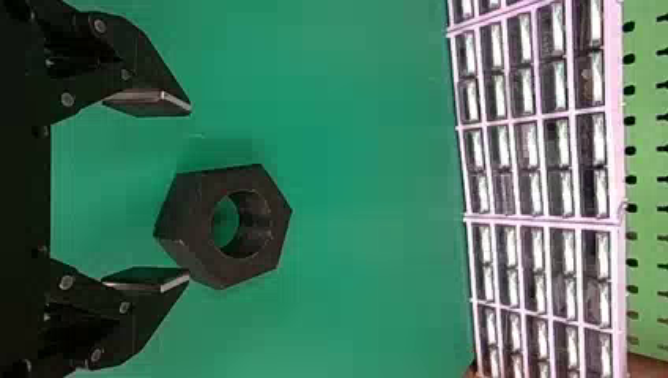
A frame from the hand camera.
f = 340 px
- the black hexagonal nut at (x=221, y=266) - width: 3.9 inches.
